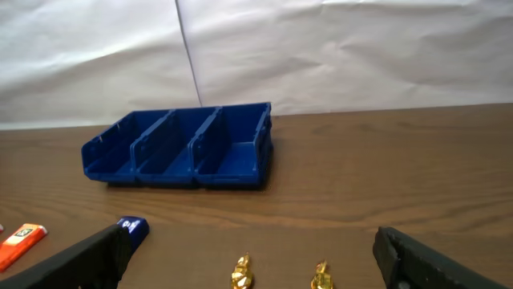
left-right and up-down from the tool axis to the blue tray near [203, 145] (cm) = left by 8.6 / down by 12.0
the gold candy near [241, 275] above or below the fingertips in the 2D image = below
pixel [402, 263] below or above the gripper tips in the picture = below
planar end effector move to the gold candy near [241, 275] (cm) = left by 1.6 / down by 16.8
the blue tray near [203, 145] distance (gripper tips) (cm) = 32.6
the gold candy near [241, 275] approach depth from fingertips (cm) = 9.9
